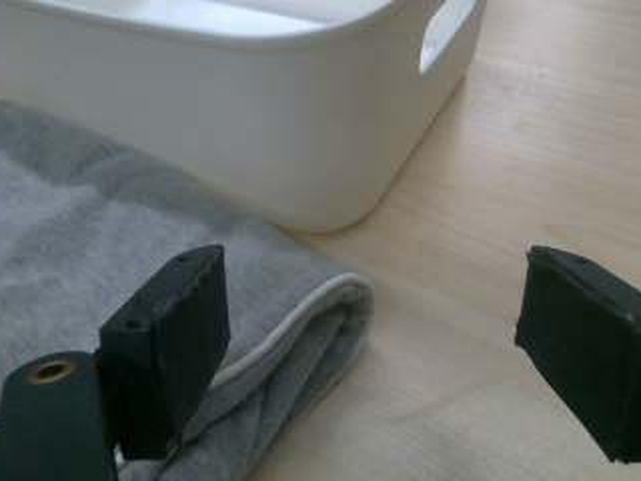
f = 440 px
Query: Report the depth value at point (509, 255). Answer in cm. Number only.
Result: 18.0
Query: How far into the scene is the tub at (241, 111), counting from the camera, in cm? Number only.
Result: 13.8
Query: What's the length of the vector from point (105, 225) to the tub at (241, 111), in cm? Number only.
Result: 8.0
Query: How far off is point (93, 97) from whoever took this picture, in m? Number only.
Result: 0.179
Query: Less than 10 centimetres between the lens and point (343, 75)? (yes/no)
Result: No
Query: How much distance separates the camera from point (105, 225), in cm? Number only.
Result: 17.6
